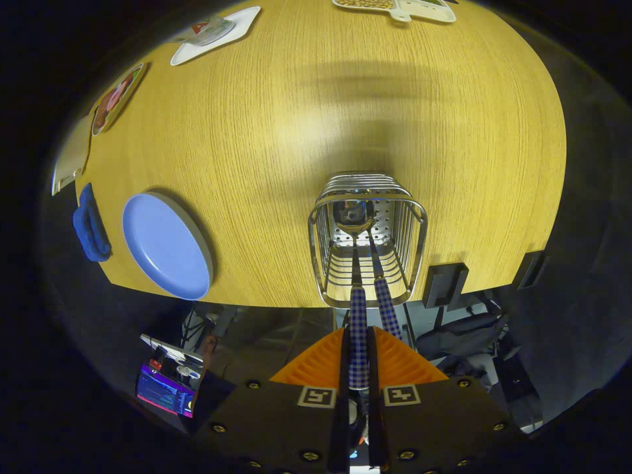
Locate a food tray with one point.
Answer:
(398,8)

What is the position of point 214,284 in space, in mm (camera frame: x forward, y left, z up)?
(339, 180, -90)

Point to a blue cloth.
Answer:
[89,224]

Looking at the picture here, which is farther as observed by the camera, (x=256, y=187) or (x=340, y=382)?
(x=256, y=187)

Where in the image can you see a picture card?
(118, 99)

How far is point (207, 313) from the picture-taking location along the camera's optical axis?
136.3 cm

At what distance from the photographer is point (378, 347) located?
10.0 centimetres

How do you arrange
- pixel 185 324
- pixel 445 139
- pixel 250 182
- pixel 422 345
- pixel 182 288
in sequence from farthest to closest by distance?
1. pixel 185 324
2. pixel 422 345
3. pixel 182 288
4. pixel 250 182
5. pixel 445 139

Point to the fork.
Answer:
(387, 306)

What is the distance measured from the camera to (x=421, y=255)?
148mm

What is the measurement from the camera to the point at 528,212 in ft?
0.610

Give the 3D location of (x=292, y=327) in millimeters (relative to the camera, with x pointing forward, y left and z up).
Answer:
(506, 69, -261)

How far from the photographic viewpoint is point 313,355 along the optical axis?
101mm

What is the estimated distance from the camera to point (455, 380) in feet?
0.176

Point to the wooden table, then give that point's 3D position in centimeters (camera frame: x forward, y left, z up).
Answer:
[328,118], at (18.8, -0.6, 13.7)

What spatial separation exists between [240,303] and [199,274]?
94 mm

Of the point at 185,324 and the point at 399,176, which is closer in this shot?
the point at 399,176

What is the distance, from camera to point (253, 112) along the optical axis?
194 millimetres

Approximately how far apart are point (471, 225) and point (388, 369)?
0.751 ft

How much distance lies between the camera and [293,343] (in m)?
0.449

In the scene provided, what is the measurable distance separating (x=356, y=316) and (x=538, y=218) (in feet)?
1.024

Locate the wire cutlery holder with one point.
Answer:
(363, 247)

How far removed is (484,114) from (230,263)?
401 mm
